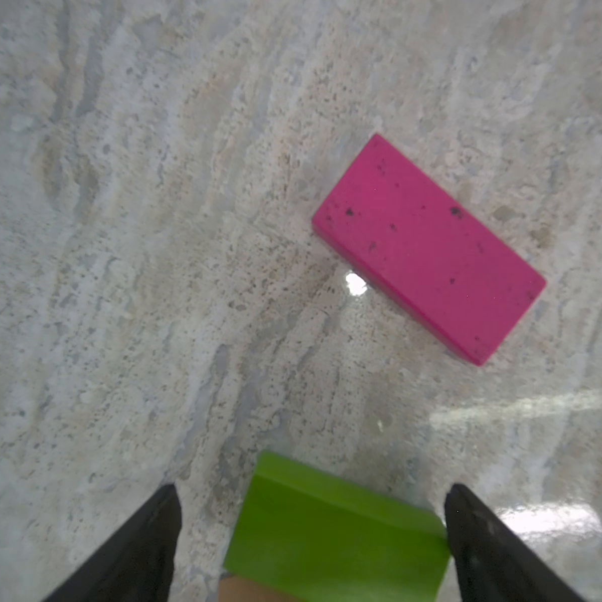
(1) I'm the arm. In my wrist camera, how far is the speckled magenta brick at [429, 249] above or below where I'm pointing?
Solution: 60 mm up
(2) Range to the matte green brick at [336, 531]?
Solution: 90 mm
(3) How far forward of the tool tip is the speckled magenta brick at [429, 249], along the tool axis?
Solution: 26 mm
(4) left or right of the jaws: the speckled magenta brick at [429, 249]
Solution: right
